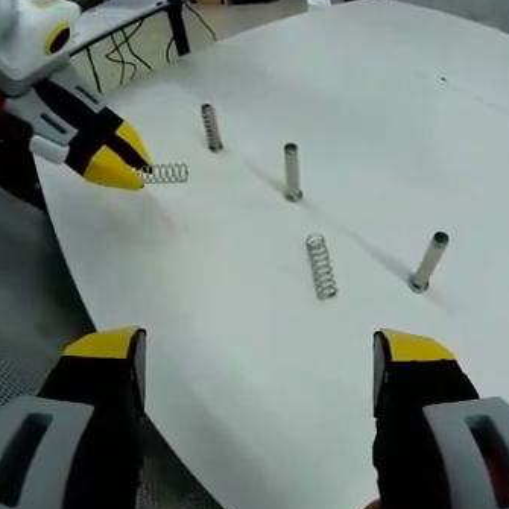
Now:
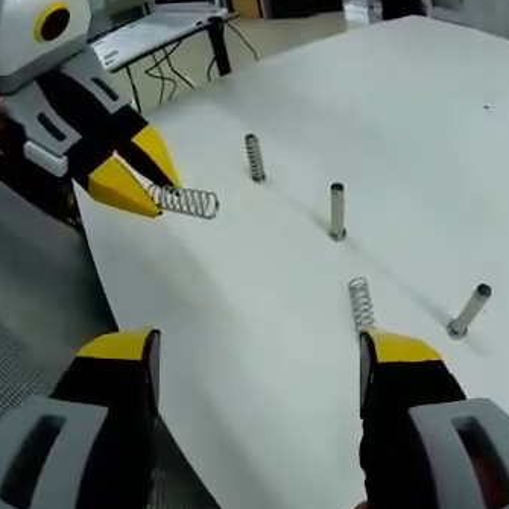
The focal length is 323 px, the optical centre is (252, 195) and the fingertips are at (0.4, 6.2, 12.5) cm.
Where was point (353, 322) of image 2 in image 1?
[312, 278]
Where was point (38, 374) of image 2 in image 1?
[5, 350]
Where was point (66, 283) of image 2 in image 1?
[29, 258]
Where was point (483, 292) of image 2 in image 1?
[441, 240]
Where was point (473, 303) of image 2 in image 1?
[431, 253]
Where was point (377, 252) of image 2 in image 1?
[333, 210]
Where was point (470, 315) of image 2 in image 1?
[429, 267]
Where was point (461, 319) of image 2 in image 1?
[420, 272]
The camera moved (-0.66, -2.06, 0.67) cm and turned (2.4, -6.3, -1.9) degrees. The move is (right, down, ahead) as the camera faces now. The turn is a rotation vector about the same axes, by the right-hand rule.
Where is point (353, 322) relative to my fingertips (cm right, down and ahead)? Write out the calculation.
Same point in image 1: (312, 278)
Lens distortion: too large to triangulate
Depth ≈ 22.4 cm
Right of the camera ≈ 7.7 cm
Down from the camera ≈ 9.7 cm
From the fingertips = (right, down, depth) - fingertips = (7.7, 9.7, 22.4) - (0.4, 6.2, 12.5) = (7.3, 3.5, 9.9) cm
Between the fingers? no
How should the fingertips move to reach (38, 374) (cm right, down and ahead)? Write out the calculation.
Same point in image 1: (5, 350)
Lens distortion: too large to triangulate
Depth ≈ 19.5 cm
Right of the camera ≈ -17.9 cm
Down from the camera ≈ 15.1 cm
From the fingertips = (right, down, depth) - fingertips = (-17.9, 15.1, 19.5) - (0.4, 6.2, 12.5) = (-18.3, 8.9, 7.0) cm
Between the fingers? no
